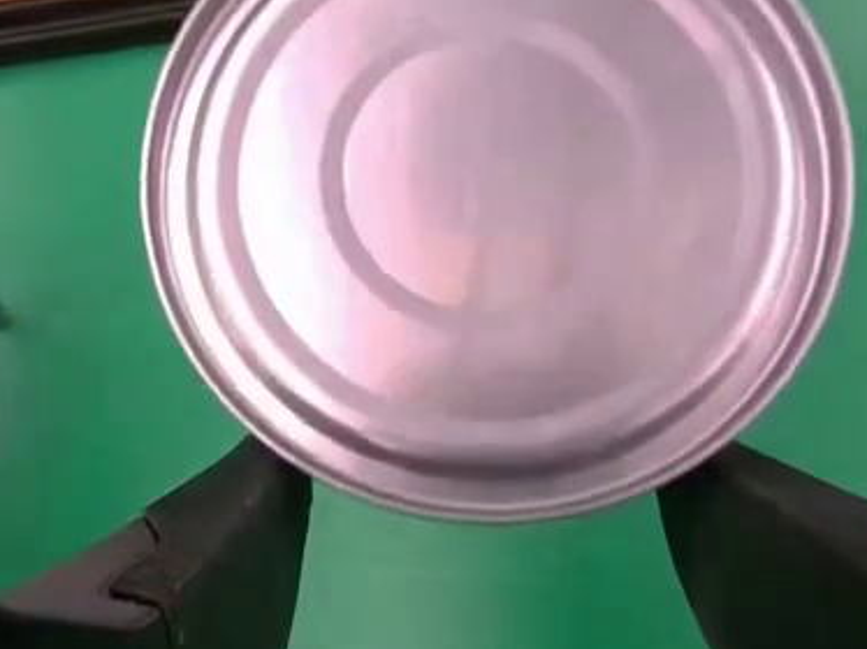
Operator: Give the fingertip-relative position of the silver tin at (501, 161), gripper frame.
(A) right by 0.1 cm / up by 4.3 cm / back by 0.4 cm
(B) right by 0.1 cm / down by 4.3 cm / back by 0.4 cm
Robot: A
